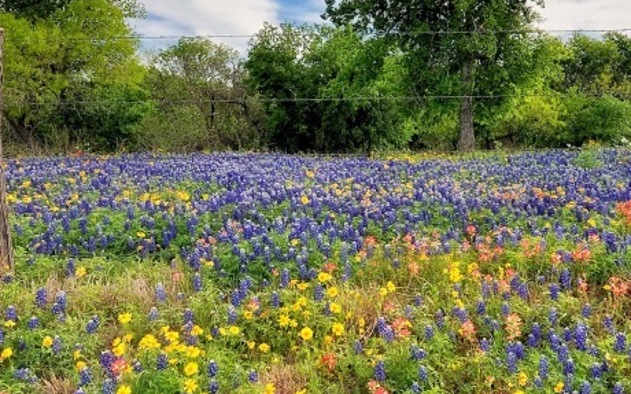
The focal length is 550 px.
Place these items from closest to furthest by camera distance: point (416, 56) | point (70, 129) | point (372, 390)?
point (372, 390), point (416, 56), point (70, 129)

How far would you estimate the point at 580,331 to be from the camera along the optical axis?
4.08m

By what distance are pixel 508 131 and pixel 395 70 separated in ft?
49.2

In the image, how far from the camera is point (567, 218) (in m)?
6.71

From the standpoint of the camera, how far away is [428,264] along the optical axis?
5.74m

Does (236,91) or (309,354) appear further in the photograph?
(236,91)

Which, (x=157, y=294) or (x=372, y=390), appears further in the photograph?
(x=157, y=294)

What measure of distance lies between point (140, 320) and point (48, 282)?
3.95 ft

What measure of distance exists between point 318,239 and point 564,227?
285cm

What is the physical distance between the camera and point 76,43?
24439 mm

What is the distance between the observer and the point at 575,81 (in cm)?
5678

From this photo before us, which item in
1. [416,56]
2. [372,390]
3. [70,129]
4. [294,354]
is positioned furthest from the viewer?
[70,129]

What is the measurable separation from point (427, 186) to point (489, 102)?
15465 millimetres

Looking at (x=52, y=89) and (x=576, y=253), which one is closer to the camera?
(x=576, y=253)

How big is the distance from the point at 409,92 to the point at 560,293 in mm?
19437

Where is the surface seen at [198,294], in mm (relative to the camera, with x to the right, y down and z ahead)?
(-1005, 820, 5343)

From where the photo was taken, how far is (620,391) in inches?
141

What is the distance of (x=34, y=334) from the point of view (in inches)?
185

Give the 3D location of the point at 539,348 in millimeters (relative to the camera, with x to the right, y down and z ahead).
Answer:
(1700, 1097, 4188)

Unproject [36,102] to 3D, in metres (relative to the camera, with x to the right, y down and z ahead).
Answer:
(-11.76, -4.29, 25.00)

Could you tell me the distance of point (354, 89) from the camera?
24085 millimetres

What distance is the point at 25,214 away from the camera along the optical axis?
8.09m

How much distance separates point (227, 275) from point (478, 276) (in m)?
2.50
